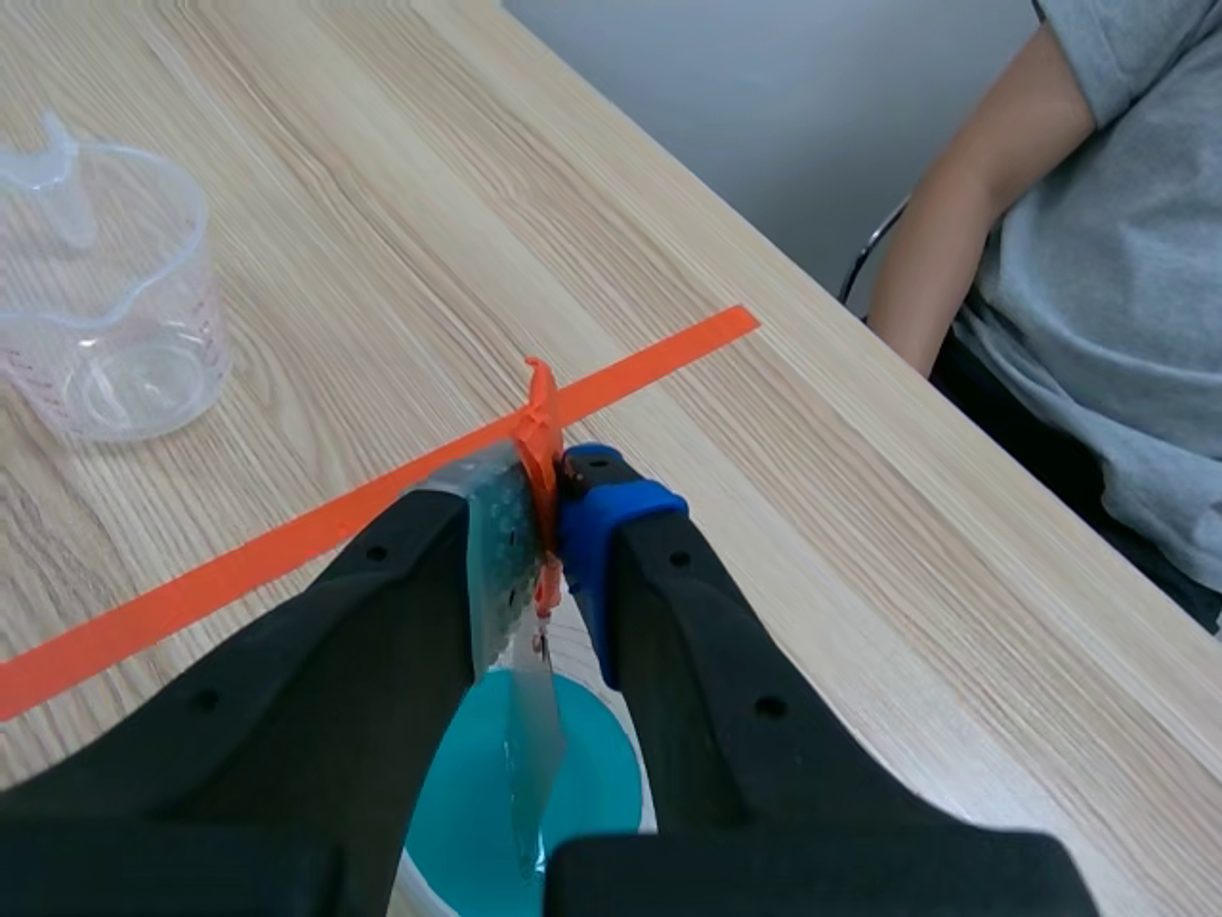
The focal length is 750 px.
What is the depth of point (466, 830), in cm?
23.4
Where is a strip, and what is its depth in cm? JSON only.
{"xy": [134, 625], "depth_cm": 27.0}
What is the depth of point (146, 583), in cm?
27.9
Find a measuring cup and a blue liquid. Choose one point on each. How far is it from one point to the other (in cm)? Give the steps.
Measuring cup: pixel (111, 333), depth ≈ 24.2 cm
Blue liquid: pixel (461, 845), depth ≈ 23.2 cm
Gap across the image ≈ 20.0 cm
Depth gap = 24.2 - 23.2 = 1.0 cm
Total distance = sqrt(gap across the image^2 + depth gap^2) = sqrt(20.0^2 + 1.0^2) = 20.0 cm
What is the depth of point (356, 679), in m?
0.077
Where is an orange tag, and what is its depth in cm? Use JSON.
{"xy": [537, 434], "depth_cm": 12.1}
